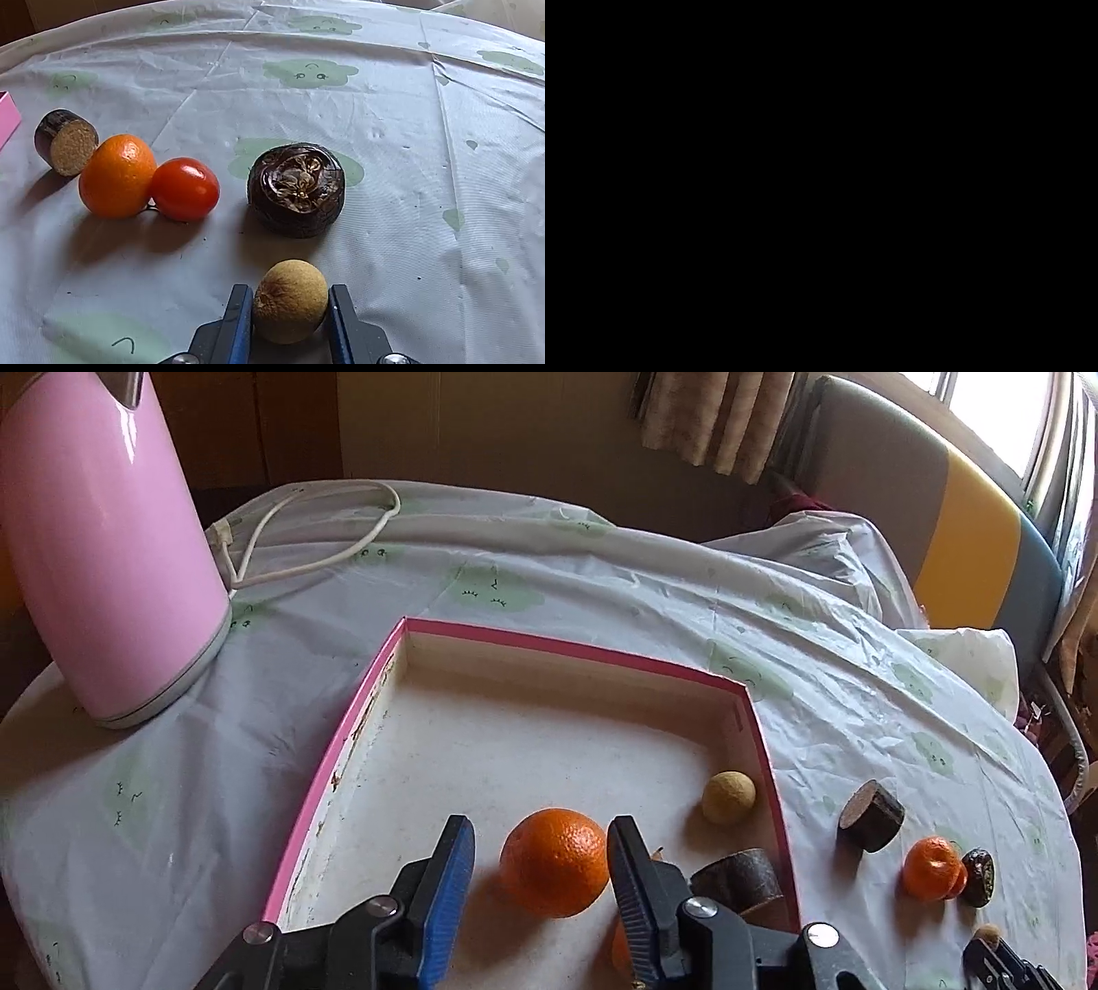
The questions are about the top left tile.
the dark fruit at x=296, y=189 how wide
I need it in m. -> ~0.040 m
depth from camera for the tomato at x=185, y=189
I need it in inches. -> ~5.6 in
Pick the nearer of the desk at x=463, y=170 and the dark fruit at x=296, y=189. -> the dark fruit
